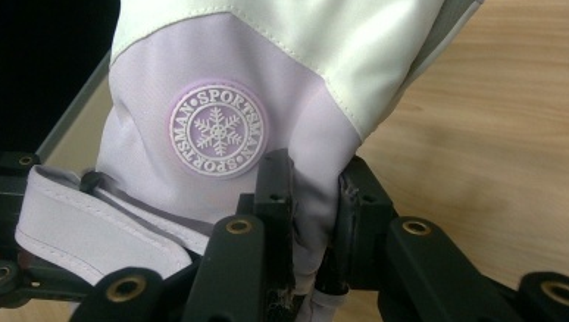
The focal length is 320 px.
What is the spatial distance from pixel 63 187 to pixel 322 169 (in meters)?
0.10

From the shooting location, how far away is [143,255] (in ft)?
0.30

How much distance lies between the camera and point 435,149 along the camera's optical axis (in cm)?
23.7

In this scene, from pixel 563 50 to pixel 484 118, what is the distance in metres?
0.07

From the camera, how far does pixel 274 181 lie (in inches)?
3.20

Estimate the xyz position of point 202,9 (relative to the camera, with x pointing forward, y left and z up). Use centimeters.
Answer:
(7.9, 2.1, 3.8)

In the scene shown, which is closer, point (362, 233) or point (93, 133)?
point (362, 233)

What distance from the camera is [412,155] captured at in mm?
243

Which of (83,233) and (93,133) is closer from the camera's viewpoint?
(83,233)

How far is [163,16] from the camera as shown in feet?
0.26

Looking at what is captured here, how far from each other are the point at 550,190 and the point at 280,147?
0.624ft

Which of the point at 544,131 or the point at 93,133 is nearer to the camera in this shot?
the point at 544,131

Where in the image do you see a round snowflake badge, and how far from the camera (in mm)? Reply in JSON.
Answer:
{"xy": [218, 131], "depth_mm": 90}

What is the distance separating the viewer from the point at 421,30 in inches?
3.13

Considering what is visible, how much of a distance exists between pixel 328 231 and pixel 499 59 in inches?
9.41

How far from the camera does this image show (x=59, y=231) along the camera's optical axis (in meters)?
0.12

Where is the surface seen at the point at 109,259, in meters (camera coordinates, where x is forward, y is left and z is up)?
(0.094, 0.052, -0.030)

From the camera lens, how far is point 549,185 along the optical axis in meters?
0.20
